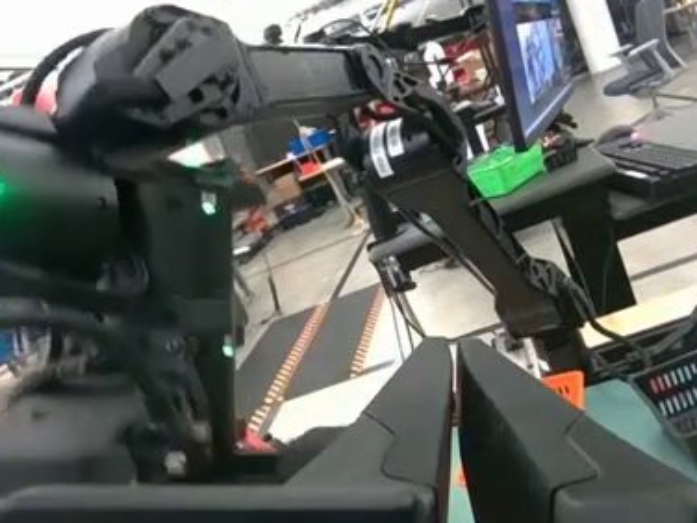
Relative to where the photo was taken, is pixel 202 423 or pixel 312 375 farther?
pixel 312 375

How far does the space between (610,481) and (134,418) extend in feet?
0.551

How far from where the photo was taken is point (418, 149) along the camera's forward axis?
18.32 inches

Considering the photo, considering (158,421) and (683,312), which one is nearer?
(158,421)

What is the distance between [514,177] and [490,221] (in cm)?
54.8

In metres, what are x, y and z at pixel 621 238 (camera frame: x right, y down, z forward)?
(0.456, -0.038, 0.965)

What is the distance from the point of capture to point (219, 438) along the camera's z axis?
23.4 cm

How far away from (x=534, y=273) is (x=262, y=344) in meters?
3.301

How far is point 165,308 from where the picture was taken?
228 mm

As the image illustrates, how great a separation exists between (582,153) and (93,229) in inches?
40.28

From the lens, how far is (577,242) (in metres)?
0.977

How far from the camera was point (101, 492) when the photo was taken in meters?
0.036

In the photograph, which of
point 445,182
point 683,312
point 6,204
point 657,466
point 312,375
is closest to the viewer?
point 657,466

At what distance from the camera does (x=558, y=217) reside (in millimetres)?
977

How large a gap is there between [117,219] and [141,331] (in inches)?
1.59

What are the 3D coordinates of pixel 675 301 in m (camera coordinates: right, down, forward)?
(0.407, 0.050, 0.713)

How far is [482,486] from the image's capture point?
0.081 metres

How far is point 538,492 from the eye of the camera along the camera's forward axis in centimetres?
6.1

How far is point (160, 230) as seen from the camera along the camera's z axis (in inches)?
9.03

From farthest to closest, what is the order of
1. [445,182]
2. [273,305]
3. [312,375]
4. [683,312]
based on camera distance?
[273,305], [312,375], [683,312], [445,182]

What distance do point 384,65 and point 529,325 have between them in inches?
13.53

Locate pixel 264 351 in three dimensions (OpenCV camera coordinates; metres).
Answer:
(-0.491, 0.532, 3.614)

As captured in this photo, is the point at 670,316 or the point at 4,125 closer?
the point at 4,125
